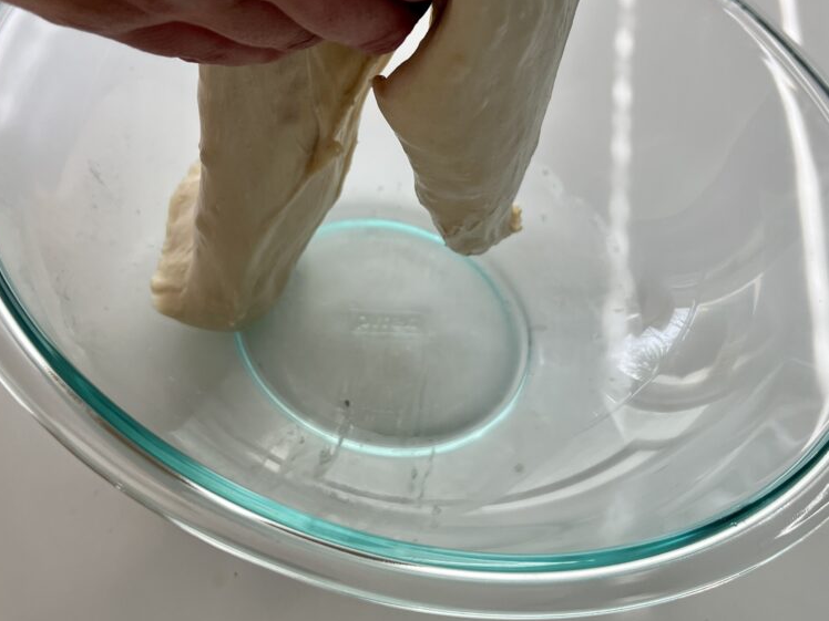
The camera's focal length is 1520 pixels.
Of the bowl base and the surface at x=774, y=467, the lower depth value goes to the surface at x=774, y=467.
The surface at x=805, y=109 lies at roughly 0.580 metres from the camera.
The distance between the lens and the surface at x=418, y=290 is 0.617 metres.
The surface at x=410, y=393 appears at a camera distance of 0.557 metres.
